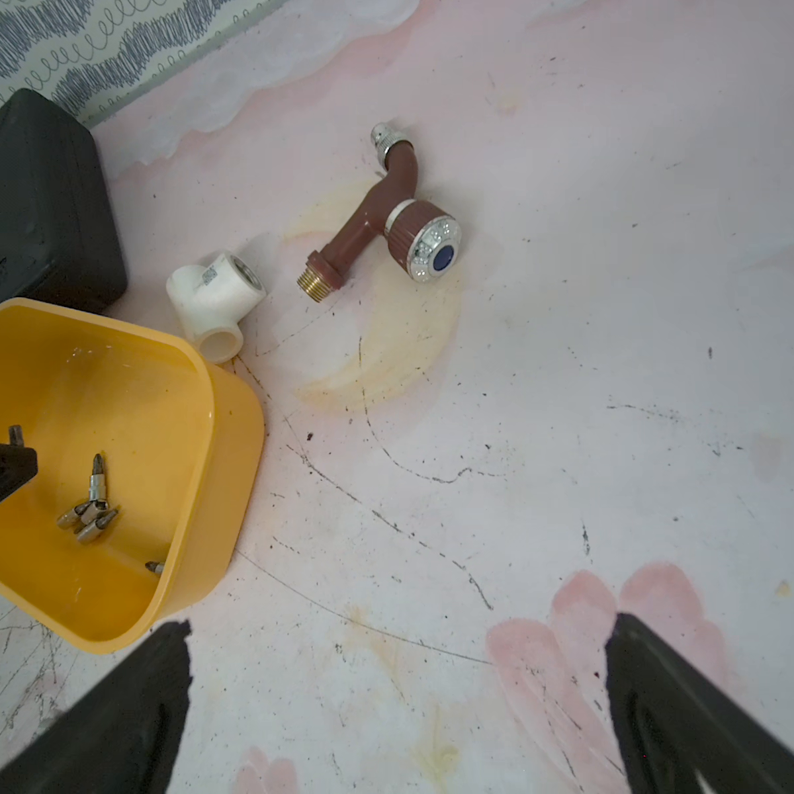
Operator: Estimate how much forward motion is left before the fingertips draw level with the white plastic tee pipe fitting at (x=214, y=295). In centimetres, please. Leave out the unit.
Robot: 22.1
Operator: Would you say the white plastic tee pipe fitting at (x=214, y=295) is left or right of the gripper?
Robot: left
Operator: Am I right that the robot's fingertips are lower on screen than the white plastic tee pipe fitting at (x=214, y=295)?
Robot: yes
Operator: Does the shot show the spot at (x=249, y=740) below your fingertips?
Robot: yes
